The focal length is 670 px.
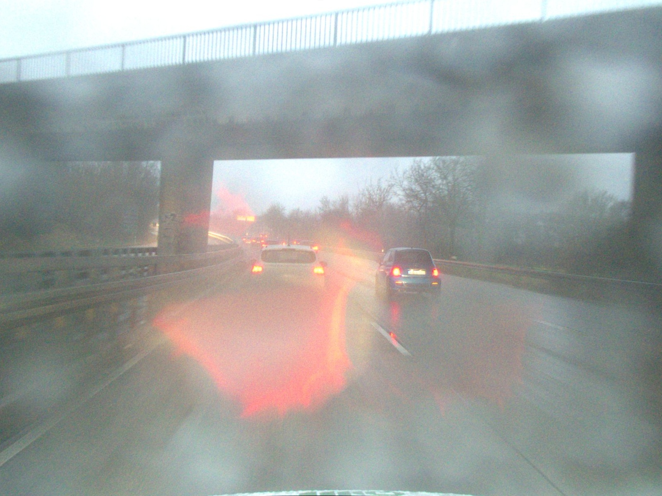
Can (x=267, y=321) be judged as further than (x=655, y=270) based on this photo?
No

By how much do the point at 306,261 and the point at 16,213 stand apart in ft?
131

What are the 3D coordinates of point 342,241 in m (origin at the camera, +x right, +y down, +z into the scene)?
(0.24, -0.12, 13.72)

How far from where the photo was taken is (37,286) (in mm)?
10788

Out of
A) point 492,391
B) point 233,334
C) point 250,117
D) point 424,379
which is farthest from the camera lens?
point 250,117

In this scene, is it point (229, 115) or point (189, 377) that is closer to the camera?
point (189, 377)

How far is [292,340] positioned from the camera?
13561 mm

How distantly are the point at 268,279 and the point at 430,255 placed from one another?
7044mm

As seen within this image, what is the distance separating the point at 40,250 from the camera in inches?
425

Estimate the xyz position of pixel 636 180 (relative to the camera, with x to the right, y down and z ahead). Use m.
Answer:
(9.97, -2.09, 21.98)

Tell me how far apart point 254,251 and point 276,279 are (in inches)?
28.0

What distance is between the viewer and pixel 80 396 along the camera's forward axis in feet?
21.7

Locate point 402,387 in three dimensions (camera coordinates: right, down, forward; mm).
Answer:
(771, 1439, 7265)

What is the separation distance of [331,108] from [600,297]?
36.4 feet

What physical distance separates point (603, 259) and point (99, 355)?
2304 cm

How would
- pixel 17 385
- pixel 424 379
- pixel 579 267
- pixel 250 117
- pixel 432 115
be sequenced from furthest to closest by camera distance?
1. pixel 579 267
2. pixel 250 117
3. pixel 432 115
4. pixel 424 379
5. pixel 17 385

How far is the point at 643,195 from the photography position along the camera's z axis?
21.6 metres

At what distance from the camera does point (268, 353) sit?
13.4m

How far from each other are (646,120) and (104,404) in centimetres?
1476

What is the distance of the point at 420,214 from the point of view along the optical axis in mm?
19243

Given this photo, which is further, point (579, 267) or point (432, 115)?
point (579, 267)

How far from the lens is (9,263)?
26.2ft

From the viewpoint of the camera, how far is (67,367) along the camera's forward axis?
748cm
